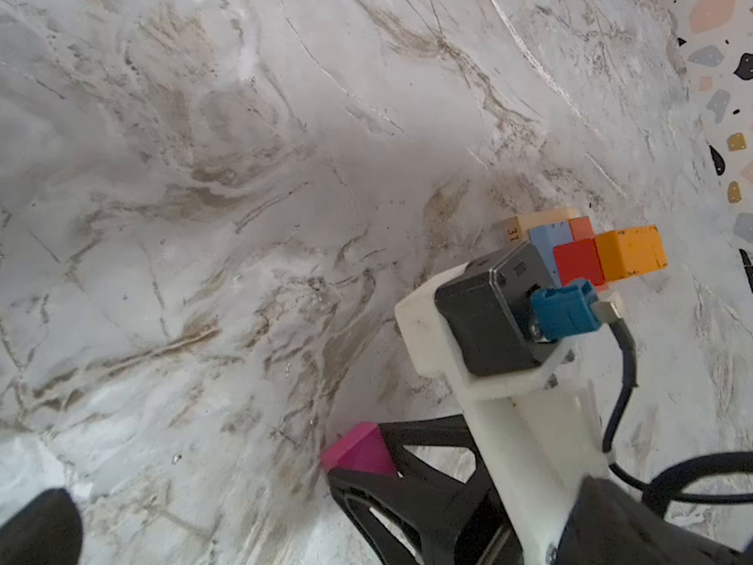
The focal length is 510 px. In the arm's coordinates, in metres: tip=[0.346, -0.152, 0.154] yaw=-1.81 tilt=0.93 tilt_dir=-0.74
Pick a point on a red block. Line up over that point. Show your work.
Red block: pixel (575, 256)
Where the gripper would land: (136, 458)
Offset right in the picture ≈ 0.263 m
Offset up in the picture ≈ 0.105 m
Picture right, in the arm's axes = (cos(yaw), sin(yaw)) = (cos(-1.81), sin(-1.81)) = (-0.237, -0.972)
Picture up, in the arm's axes = (-sin(yaw), cos(yaw)) = (0.972, -0.237)
Move = offset right × picture right + offset up × picture up = 0.263 × (-0.237, -0.972) + 0.105 × (0.972, -0.237) = (0.040, -0.281) m
Goal = tip + move = (0.346, -0.152) + (0.040, -0.281) = (0.386, -0.433) m
Length of the move = √(0.040² + (-0.281)²) = 0.284 m
Lined up before the move (within 0.02 m)? 0.284 ≥ 0.02, so no
